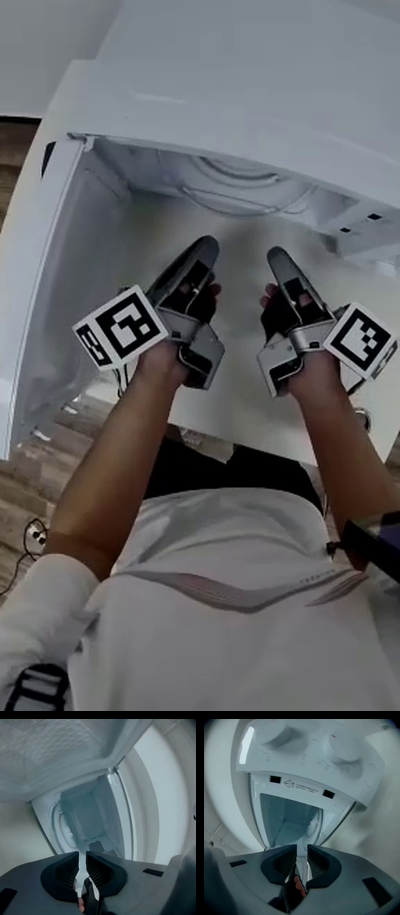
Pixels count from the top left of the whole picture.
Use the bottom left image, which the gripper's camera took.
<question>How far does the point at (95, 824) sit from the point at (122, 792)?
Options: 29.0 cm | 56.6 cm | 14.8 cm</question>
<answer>29.0 cm</answer>
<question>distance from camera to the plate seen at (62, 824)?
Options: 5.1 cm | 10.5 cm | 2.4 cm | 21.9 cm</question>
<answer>21.9 cm</answer>
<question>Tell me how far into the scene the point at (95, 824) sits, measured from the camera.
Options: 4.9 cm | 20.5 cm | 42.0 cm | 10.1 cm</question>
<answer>42.0 cm</answer>
